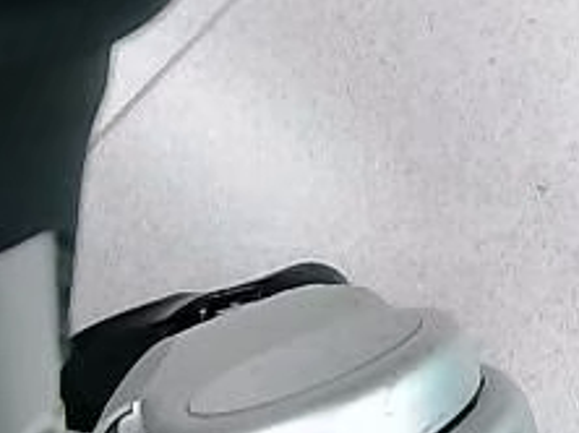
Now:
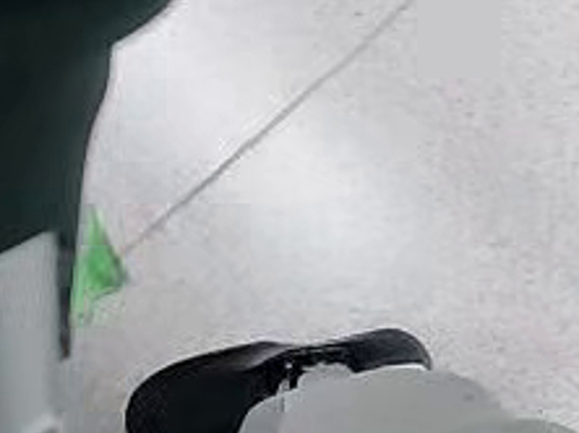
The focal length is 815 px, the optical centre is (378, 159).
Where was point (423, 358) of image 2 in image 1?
[334, 282]
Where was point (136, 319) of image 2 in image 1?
hidden
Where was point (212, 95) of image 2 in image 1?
hidden
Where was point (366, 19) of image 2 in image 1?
out of view
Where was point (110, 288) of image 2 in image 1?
hidden
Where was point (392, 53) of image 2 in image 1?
out of view
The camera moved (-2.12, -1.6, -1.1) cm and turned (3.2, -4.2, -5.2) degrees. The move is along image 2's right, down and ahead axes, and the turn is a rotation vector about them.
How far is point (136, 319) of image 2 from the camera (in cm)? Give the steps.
Match in image 1: hidden, so can't triangulate
Estimated depth ≈ 53.8 cm
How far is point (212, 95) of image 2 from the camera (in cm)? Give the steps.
Match in image 1: hidden, so can't triangulate
Estimated depth ≈ 56.6 cm
